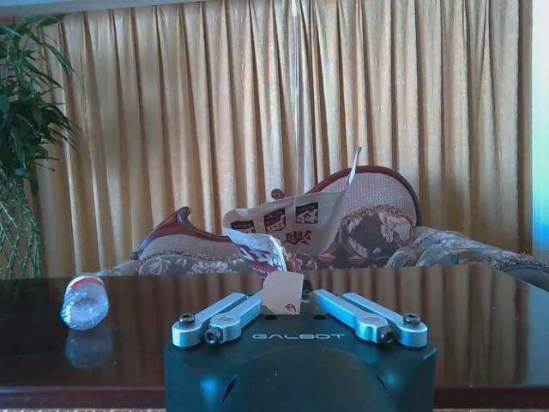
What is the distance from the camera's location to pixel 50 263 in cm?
261.8

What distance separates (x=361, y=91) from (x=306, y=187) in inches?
31.70

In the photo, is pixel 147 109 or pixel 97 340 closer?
pixel 97 340

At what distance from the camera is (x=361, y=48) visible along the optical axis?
2.403 meters

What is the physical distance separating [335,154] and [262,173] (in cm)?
55.6

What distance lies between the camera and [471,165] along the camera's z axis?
2.394m

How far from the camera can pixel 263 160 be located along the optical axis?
247.5cm

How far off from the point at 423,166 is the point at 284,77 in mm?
1191

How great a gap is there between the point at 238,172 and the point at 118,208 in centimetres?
97.9

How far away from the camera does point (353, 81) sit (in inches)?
95.34

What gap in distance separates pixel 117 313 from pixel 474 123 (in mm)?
2624

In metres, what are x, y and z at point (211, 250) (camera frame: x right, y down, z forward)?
(-0.334, 0.237, 1.895)

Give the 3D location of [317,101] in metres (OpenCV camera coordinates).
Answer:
(0.342, -0.773, 2.435)

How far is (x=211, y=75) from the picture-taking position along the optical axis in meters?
2.446

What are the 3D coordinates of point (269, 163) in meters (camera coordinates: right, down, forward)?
(-0.007, -0.326, 2.457)

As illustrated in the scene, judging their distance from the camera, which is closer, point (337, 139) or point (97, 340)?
point (97, 340)

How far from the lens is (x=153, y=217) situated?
258.3 cm

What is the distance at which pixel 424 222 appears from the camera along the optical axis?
2447 mm

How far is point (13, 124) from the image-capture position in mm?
1800

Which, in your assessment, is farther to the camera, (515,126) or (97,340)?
(515,126)

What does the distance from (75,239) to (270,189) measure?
1.562 meters
